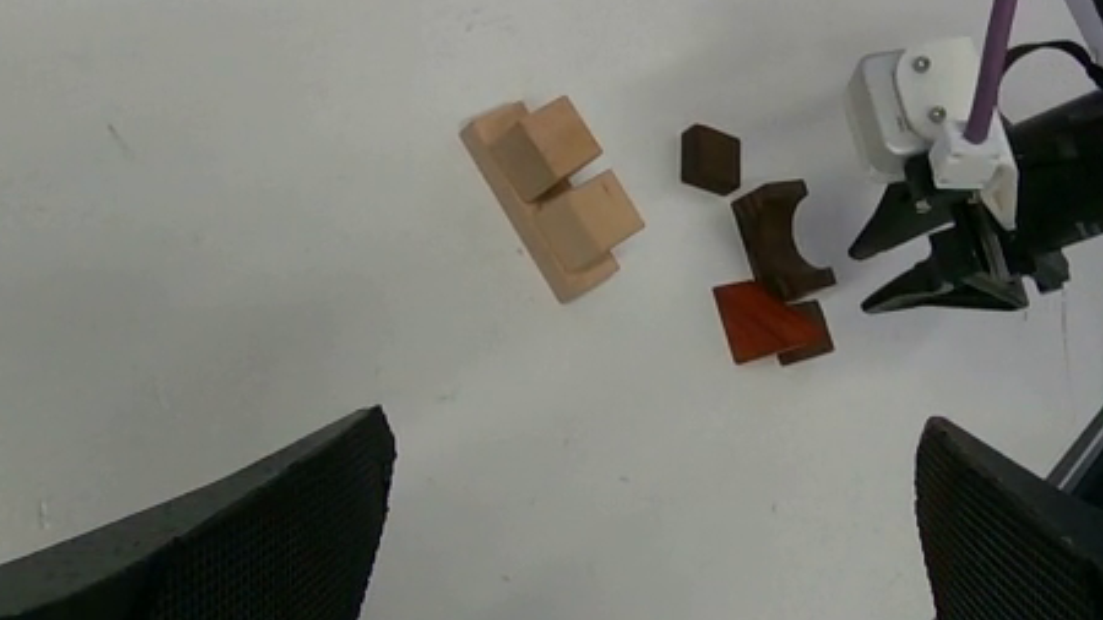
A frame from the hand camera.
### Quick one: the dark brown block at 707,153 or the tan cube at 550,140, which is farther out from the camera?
The dark brown block

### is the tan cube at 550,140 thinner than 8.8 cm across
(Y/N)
Y

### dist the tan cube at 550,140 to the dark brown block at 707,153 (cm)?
11.7 cm

